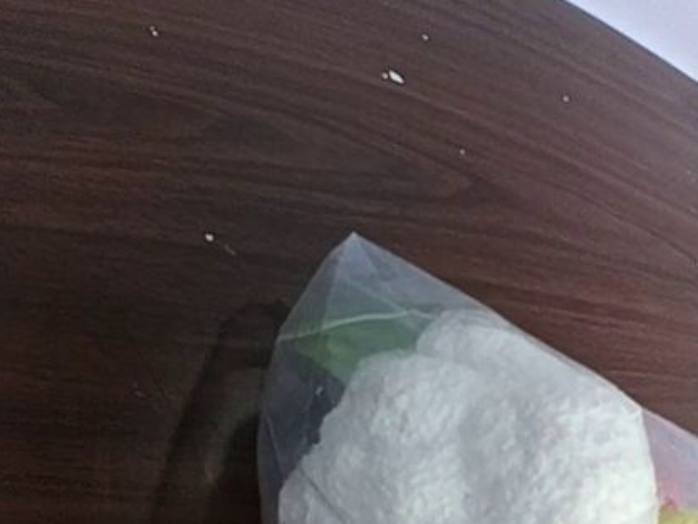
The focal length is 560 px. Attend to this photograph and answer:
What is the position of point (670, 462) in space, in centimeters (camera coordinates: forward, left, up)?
(26.6, -18.0, -11.1)

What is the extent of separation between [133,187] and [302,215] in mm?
71

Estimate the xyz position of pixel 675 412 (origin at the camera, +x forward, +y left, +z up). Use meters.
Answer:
(0.283, -0.190, -0.086)

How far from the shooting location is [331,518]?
0.106m

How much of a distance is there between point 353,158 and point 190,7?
116 mm

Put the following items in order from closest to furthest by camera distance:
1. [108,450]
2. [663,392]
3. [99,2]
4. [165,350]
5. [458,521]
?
[458,521] < [108,450] < [165,350] < [99,2] < [663,392]

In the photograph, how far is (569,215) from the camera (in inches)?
12.13

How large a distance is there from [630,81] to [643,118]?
0.040 meters

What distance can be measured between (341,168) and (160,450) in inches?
5.68

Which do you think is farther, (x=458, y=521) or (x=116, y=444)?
(x=116, y=444)

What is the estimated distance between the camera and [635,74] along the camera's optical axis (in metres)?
0.426

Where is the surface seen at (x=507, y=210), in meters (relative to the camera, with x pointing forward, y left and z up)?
(0.288, -0.083, 0.028)

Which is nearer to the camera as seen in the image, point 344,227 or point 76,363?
point 76,363

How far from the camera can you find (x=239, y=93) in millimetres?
251

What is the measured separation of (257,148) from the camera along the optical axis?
0.242 m

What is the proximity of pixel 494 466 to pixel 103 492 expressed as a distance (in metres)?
0.132

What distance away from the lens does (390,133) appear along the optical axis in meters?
0.277

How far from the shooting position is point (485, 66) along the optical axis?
1.095ft

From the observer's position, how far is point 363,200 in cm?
25.3

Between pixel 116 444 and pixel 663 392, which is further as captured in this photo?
pixel 663 392

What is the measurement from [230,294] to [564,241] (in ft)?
0.612

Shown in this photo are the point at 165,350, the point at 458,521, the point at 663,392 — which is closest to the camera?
the point at 458,521

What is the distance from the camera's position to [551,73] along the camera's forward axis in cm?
36.4
